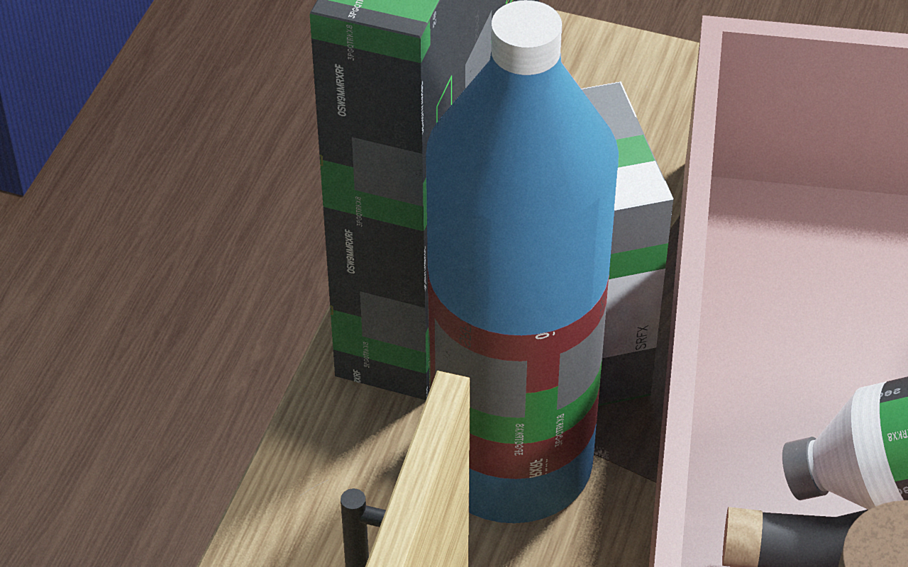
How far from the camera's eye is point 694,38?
2419 millimetres

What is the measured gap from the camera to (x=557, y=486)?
1077mm

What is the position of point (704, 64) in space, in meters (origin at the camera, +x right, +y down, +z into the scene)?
(0.139, -0.122, 1.150)

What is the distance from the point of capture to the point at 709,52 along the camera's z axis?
115.6cm

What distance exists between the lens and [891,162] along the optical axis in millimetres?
1226

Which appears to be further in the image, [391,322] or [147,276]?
[147,276]

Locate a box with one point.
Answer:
(382, 168)

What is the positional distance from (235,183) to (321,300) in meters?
0.197

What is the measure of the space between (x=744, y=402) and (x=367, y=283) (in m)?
0.223

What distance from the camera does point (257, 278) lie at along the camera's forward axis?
2.173 m

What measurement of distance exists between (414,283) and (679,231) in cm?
21.5

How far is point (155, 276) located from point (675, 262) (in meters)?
1.060

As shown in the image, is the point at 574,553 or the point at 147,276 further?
the point at 147,276

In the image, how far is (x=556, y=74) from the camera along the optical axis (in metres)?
0.897

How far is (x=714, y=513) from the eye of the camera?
3.583ft

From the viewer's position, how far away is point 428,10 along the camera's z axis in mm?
955

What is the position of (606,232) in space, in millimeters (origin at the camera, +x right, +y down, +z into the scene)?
(71, -23, 957)

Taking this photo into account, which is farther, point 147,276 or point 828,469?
point 147,276
